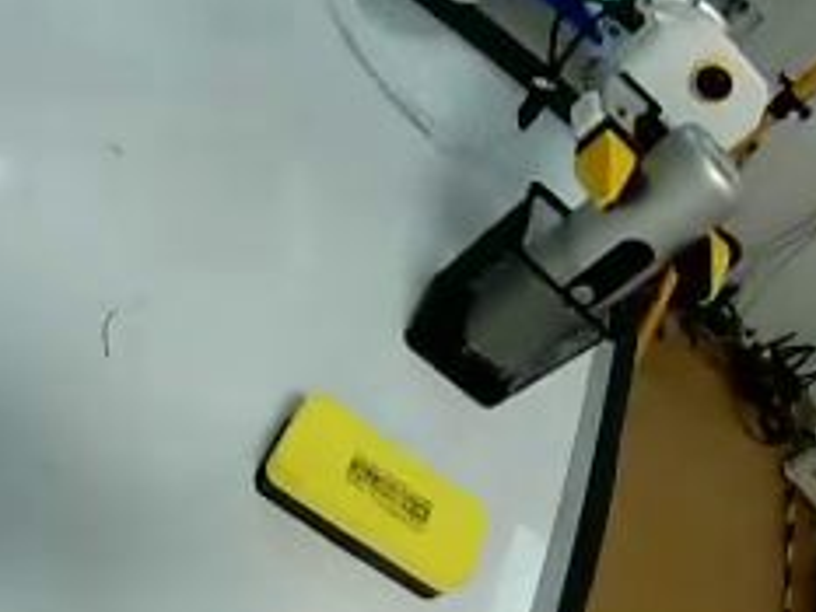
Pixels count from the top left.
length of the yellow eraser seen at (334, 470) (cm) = 11
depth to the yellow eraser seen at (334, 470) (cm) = 33
